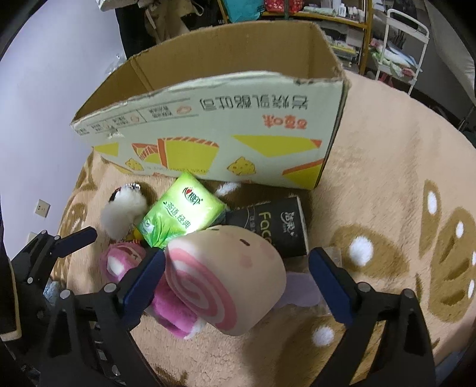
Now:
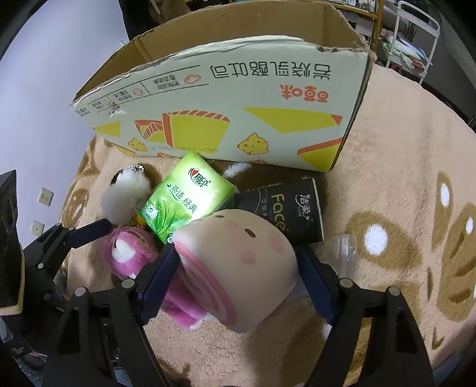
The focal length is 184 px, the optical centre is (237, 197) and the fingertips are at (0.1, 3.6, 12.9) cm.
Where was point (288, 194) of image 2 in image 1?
[274, 212]
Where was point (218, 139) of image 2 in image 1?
[209, 162]
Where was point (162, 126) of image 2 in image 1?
[157, 149]
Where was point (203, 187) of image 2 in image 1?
[196, 205]
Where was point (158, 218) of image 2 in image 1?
[153, 232]
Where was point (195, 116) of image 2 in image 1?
[188, 142]
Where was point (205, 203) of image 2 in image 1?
[198, 219]
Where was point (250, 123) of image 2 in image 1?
[238, 148]
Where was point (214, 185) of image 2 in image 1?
[207, 203]
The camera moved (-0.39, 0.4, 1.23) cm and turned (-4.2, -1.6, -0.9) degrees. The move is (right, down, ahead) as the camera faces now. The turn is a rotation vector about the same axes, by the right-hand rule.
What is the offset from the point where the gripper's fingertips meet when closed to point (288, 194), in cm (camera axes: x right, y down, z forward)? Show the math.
In image 1: (274, 212)
Lens distortion: small
Corrected for the turn = (274, 212) rotated by (4.2, 1.6, 0.9) degrees = (279, 199)
Disparity in x = 279 − 288 = -9 px, too small to triangulate
Depth by eye ≈ 12.7 cm
Right of the camera = (x − centre x) × depth ÷ focal length = (288 − 237) × 12.7 ÷ 184 = 3.5 cm
Down from the camera = (y − centre y) × depth ÷ focal length = (194 − 197) × 12.7 ÷ 184 = -0.2 cm
Offset = (right, down, depth) − fingertips = (3.5, -0.2, 12.7) − (0.1, 3.6, 12.9) = (3.4, -3.8, -0.2) cm
Between the fingers? no
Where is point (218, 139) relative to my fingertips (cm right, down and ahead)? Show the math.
In image 1: (209, 162)
Lens distortion: small
Corrected for the turn = (209, 162) rotated by (4.2, 1.6, 0.9) degrees = (214, 148)
Disparity in y = 148 − 139 = 9 px, too small to triangulate
Depth by eye ≈ 13.5 cm
Right of the camera ≈ -1.4 cm
Down from the camera ≈ -4.5 cm
Offset = (right, down, depth) − fingertips = (-1.4, -4.5, 13.5) − (0.1, 3.6, 12.9) = (-1.5, -8.1, 0.6) cm
Between the fingers? no
